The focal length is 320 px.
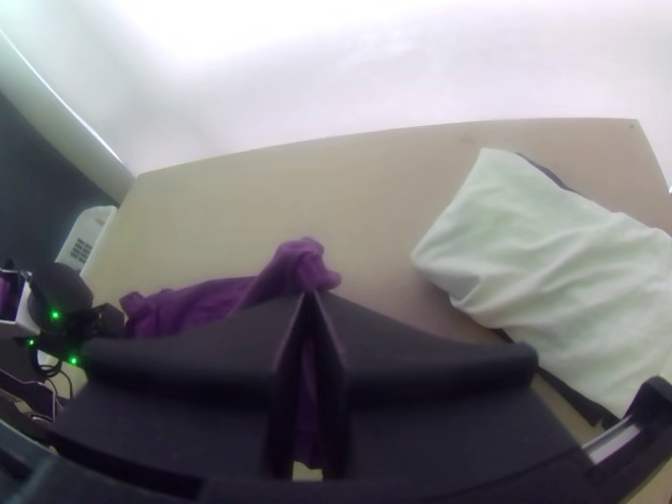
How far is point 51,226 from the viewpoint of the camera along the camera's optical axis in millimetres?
1225

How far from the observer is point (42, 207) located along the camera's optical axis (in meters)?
1.167

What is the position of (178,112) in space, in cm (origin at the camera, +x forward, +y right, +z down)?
(73.0, -42.3, -36.9)

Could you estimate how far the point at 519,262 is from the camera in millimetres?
258

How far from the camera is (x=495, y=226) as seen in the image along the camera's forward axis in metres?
0.282

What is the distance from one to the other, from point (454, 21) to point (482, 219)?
0.341m

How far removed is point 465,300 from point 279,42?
0.527 meters

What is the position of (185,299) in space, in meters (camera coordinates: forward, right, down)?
(0.402, -0.203, 0.069)

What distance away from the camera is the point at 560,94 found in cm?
42.3

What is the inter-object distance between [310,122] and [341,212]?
1.048ft

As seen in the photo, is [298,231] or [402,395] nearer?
[402,395]

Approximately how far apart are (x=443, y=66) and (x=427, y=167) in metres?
0.210

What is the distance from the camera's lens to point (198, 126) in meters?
0.766

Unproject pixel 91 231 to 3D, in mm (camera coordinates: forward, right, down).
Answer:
(974, -940, -49)

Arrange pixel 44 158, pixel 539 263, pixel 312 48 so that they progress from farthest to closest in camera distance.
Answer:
pixel 44 158, pixel 312 48, pixel 539 263

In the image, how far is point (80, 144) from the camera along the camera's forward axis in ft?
3.476

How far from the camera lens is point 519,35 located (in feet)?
1.190

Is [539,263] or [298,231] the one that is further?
[298,231]

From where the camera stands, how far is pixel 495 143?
1.295 feet

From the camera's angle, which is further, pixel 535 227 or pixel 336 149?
pixel 336 149

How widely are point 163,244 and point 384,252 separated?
0.455 m

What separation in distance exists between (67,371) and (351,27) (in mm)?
955

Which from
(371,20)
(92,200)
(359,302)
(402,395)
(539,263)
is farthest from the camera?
(92,200)
